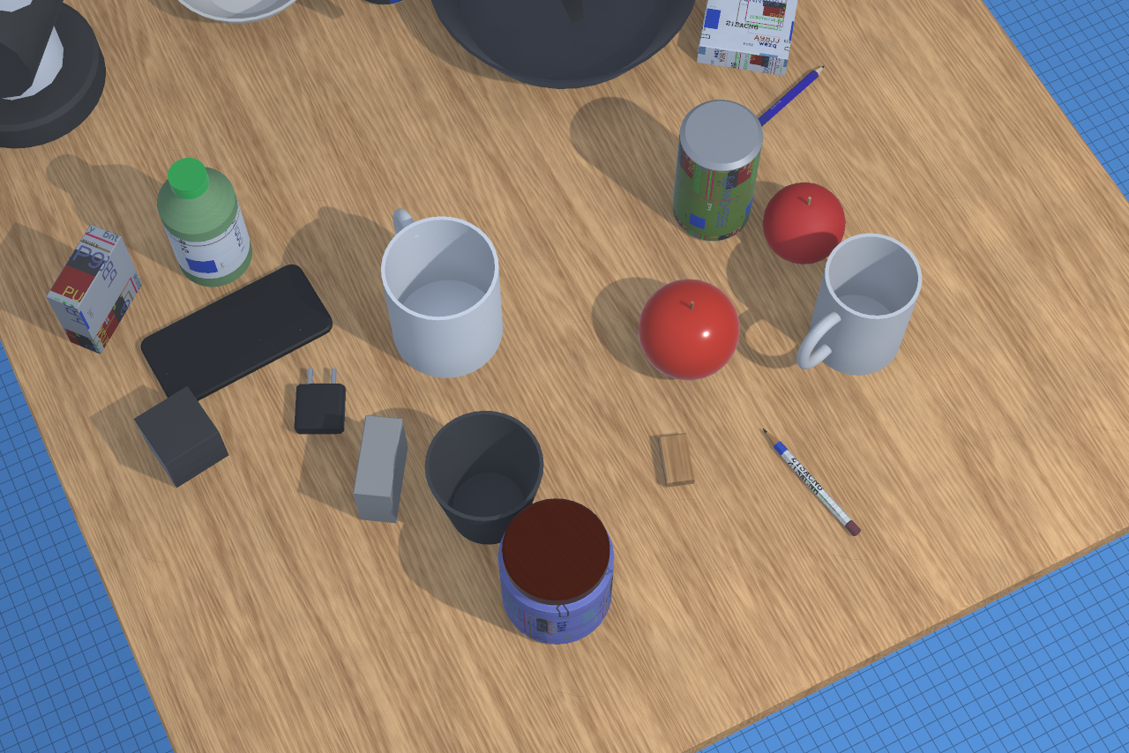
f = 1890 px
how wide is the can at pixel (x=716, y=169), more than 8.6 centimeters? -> No
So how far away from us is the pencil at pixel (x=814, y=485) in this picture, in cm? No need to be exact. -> Approx. 149 centimeters
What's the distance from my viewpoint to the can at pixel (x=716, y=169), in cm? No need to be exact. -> Approx. 148 centimeters
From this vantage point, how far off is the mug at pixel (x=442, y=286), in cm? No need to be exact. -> Approx. 157 centimeters
